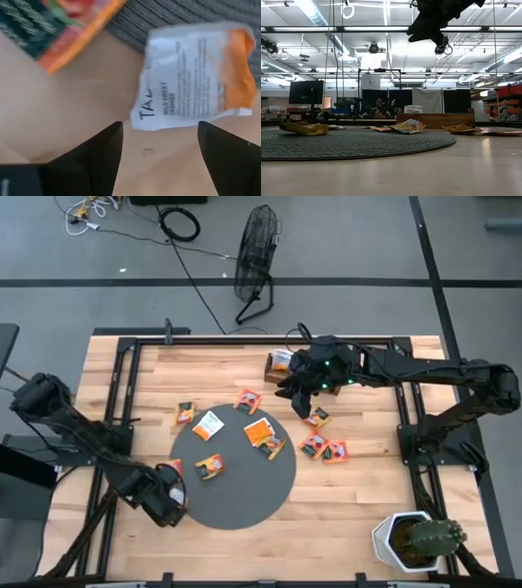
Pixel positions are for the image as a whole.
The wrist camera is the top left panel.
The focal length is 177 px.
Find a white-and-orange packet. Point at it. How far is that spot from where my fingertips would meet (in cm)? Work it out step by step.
Where the fingertips would meet: at (161, 130), depth ≈ 11.0 cm
White-and-orange packet: at (196, 73), depth ≈ 10.3 cm
Forward = object depth − fingertip depth = 10.3 − 11.0 = -0.7 cm
Right of the fingertips ≈ 2.0 cm
Down from the fingertips ≈ -3.4 cm
Straight-line distance = √(forward² + right² + down²) = √((-0.7)² + 2.0² + (-3.4)²) = 4.0 cm
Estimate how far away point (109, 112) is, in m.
0.117
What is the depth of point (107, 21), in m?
0.093
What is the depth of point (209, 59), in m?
0.100
